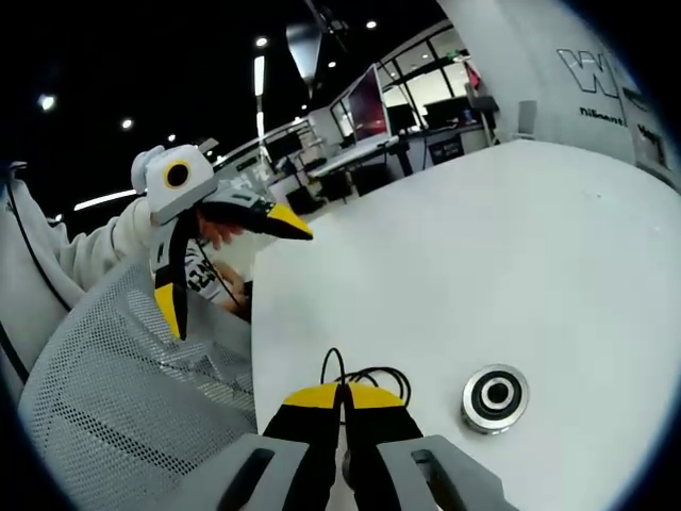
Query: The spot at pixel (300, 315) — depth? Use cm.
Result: 25.5
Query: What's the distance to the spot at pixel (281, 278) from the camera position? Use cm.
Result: 35.4
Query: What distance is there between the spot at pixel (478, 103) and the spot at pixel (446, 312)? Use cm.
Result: 250.3
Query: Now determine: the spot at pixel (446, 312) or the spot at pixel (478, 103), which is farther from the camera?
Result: spot at pixel (478, 103)
